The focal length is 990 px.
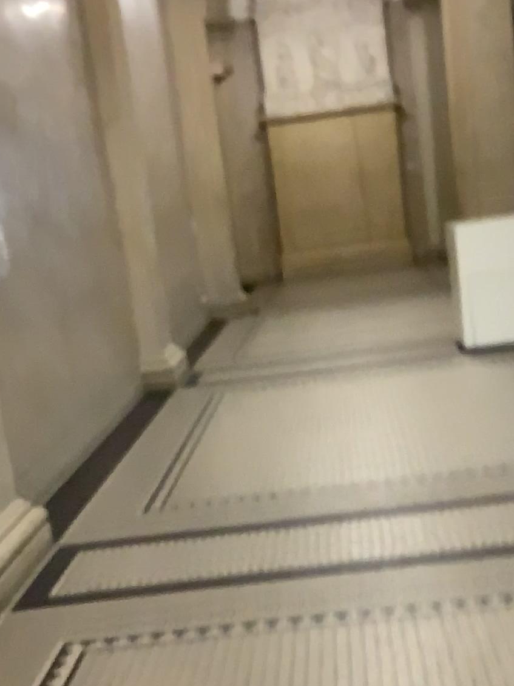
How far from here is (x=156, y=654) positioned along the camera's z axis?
321cm

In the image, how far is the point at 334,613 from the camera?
333 cm

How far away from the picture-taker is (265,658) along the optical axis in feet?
10.1

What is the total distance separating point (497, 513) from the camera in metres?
4.10

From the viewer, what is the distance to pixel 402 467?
4877mm

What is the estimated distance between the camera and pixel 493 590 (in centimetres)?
332

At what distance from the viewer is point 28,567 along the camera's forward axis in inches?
165
